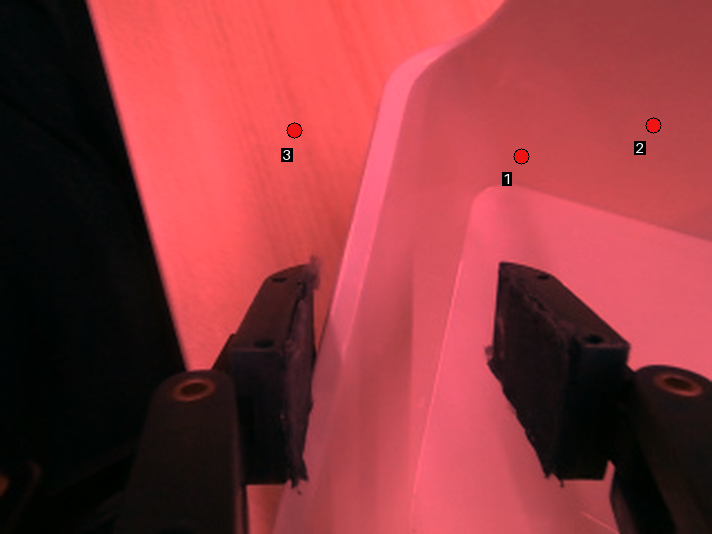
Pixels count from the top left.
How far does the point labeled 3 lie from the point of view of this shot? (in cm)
17.6
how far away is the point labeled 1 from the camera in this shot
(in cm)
16.6
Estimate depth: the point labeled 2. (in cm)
12.6
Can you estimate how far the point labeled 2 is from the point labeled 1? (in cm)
4.6
